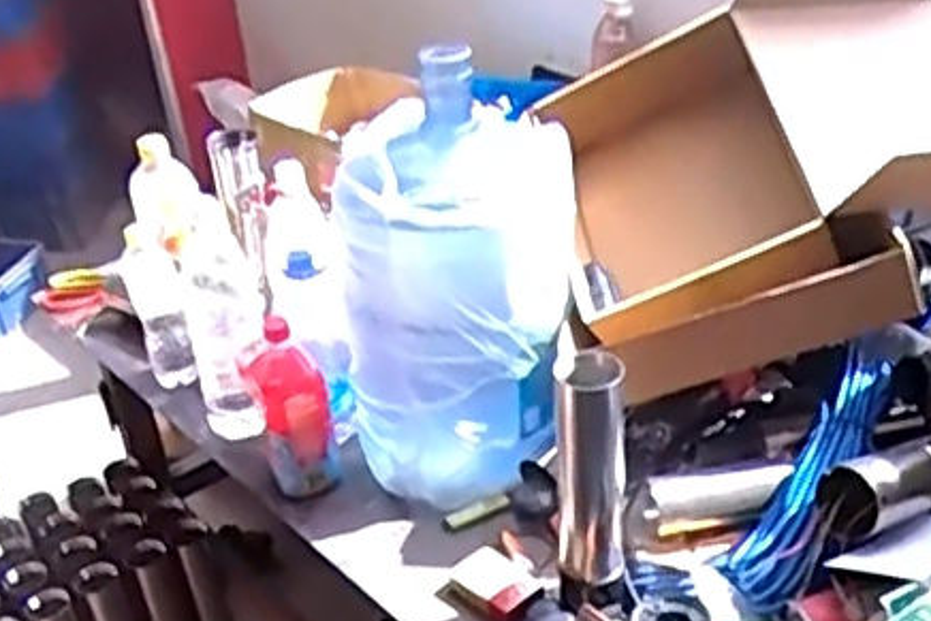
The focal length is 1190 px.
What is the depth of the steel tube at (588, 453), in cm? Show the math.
Edges: (592, 348), (591, 587)
Real size ≈ 23.4 cm
Apparent size = √((592 − 591)² + (587 − 348)²) = 239 px
Depth = focal length × real size / apparent size = 1190 × 23.4 / 239 = 116.5 cm
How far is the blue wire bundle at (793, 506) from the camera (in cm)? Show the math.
Edges: (892, 365), (742, 601)
Real size ≈ 28.9 cm
Apparent size = √((892 − 742)² + (601 − 365)²) = 280 px
Depth = focal length × real size / apparent size = 1190 × 28.9 / 280 = 122.8 cm
